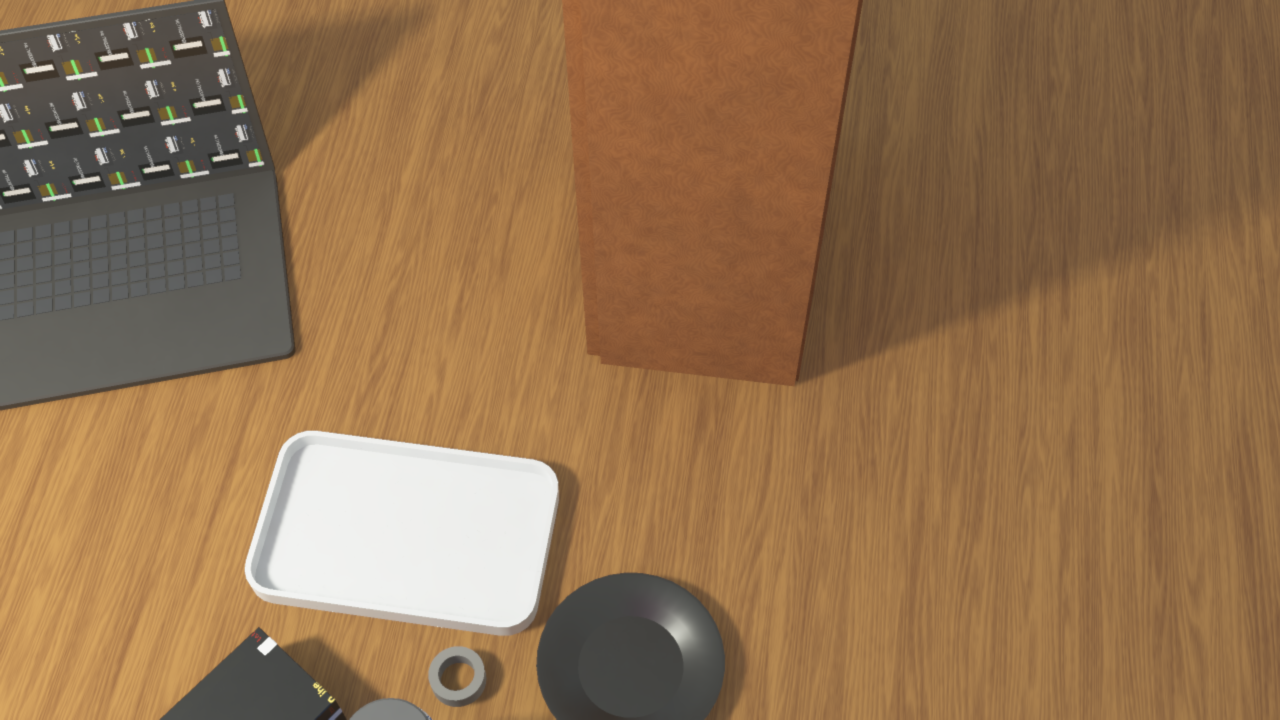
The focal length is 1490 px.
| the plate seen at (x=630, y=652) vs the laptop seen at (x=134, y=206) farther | The laptop. |
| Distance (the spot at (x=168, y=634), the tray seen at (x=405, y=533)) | 0.23 metres. |
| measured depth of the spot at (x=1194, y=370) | 1.48 metres. |
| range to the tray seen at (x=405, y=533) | 1.39 metres. |
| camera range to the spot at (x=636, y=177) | 1.22 metres. |
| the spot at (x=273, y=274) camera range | 1.53 metres. |
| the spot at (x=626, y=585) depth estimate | 1.35 metres. |
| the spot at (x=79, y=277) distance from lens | 1.53 metres. |
